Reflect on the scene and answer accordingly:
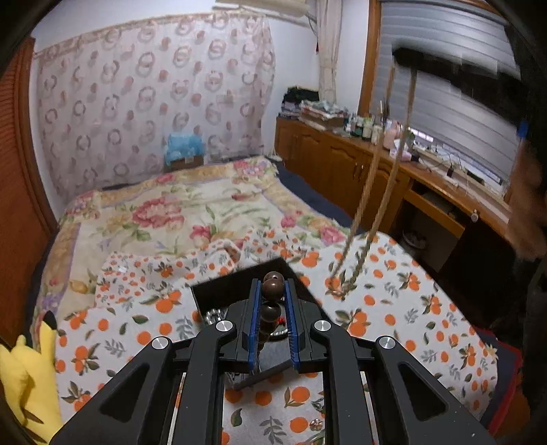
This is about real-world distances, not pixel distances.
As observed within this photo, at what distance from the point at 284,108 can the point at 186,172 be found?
1341 mm

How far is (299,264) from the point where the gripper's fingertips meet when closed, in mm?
225

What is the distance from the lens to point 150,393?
0.131ft

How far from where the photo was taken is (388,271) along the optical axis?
0.35 metres

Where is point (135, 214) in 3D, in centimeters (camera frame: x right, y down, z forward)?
(-68.0, -9.2, 87.7)

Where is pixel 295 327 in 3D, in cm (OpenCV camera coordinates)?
(0.9, 4.0, 8.2)

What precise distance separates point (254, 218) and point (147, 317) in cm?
70.9

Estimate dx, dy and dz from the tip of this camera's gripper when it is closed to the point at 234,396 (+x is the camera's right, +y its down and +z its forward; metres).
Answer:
(-0.044, 0.150, 0.053)

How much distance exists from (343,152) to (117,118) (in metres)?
1.89

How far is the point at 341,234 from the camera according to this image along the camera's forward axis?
0.88 m

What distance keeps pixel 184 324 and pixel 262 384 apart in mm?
127

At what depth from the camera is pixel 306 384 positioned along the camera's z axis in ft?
0.66

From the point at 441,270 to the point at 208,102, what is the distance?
238.3 cm

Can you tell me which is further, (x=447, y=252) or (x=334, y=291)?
(x=447, y=252)

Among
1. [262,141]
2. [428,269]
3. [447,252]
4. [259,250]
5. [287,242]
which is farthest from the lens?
[262,141]

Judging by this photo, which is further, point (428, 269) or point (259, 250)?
point (428, 269)

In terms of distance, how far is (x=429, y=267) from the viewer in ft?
4.34

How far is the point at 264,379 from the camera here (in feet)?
0.65

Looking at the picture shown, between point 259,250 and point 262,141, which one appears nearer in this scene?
point 259,250

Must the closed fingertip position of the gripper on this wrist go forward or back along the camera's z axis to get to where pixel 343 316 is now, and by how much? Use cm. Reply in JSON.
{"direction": "forward", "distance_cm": 14.8}

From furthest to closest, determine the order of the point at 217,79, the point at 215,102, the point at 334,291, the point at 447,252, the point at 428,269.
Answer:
the point at 215,102 > the point at 217,79 > the point at 428,269 > the point at 447,252 > the point at 334,291

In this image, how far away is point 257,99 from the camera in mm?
1744

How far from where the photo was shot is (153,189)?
1060 mm

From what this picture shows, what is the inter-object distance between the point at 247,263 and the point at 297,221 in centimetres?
38.7

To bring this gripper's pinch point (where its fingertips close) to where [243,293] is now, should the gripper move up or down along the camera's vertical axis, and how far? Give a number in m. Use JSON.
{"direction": "down", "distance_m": 0.048}

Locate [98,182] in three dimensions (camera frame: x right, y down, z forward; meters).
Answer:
(-1.612, -0.465, 1.399)

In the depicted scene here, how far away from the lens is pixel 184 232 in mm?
804
